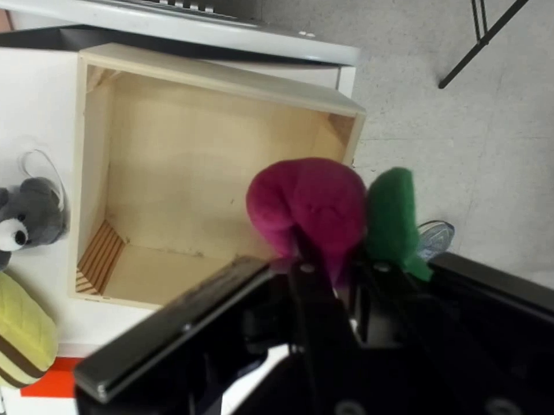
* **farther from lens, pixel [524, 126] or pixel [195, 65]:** pixel [524, 126]
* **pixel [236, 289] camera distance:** 11.4 centimeters
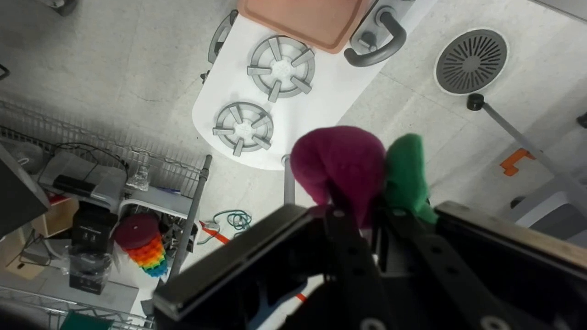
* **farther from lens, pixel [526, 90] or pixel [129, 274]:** pixel [129, 274]
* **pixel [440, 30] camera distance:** 106.8 centimeters
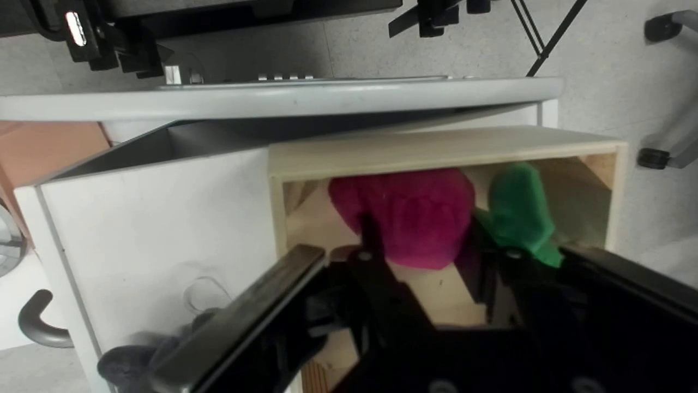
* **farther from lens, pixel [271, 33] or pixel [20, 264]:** pixel [271, 33]
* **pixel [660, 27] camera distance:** 100.4 centimeters
